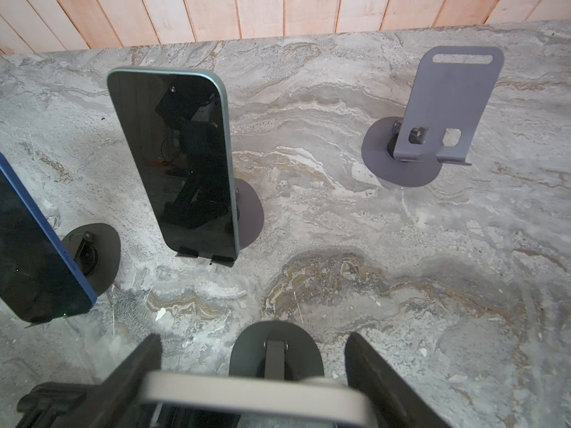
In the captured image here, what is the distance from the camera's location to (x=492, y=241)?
9.93 inches

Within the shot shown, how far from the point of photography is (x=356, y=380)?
0.287 feet

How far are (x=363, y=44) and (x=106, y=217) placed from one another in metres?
0.399

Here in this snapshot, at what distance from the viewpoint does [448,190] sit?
0.270 meters

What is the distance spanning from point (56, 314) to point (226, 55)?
36.4 centimetres

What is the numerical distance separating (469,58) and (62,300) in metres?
0.385

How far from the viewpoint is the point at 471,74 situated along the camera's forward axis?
0.671ft

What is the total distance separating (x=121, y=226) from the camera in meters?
0.258

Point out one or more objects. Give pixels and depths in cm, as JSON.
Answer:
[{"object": "silver phone", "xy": [252, 397], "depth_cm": 6.3}, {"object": "dark round-based phone stand", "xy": [275, 345], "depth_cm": 21.1}]

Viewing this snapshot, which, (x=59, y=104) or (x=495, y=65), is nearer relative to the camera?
(x=495, y=65)

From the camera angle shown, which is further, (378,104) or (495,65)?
(378,104)

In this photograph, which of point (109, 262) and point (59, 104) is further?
point (59, 104)

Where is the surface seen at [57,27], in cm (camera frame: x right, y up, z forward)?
(-38.3, 29.2, 35.1)

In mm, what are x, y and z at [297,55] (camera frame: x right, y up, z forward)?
(14, 210, 342)

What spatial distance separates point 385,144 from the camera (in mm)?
289

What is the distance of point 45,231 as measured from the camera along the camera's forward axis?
0.535 ft

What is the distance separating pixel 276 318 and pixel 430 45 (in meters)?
0.377

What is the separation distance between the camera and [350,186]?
27.2 centimetres
